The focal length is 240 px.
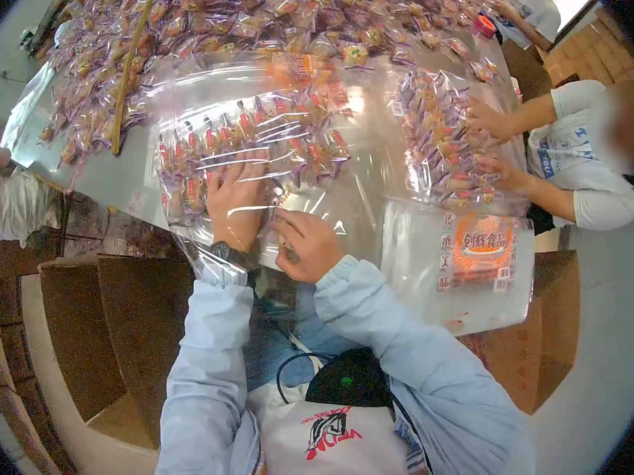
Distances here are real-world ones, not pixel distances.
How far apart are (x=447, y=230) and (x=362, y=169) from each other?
201 mm

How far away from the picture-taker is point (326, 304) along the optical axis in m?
0.391

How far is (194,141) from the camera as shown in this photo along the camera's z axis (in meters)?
0.361

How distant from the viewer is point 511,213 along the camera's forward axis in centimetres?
41.9

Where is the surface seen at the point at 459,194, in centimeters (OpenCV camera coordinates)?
(26.7, -7.8, 39.3)

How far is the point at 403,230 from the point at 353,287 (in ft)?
0.472

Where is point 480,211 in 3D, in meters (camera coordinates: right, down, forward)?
(0.331, -0.052, 0.412)

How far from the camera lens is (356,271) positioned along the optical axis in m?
0.380

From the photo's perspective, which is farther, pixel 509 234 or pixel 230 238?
pixel 509 234

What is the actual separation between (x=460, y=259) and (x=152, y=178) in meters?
0.646

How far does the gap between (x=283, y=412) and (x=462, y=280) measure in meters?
0.415

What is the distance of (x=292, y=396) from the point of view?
371 mm

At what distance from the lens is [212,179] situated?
348 millimetres

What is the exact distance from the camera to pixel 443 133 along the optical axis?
41.6 centimetres

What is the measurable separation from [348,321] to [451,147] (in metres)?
0.386

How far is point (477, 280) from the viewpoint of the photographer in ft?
1.402

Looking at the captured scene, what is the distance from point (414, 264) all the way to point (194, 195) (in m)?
0.400

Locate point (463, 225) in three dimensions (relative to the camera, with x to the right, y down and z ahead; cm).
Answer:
(28.8, -2.3, 41.7)

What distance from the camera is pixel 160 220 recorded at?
0.404 m
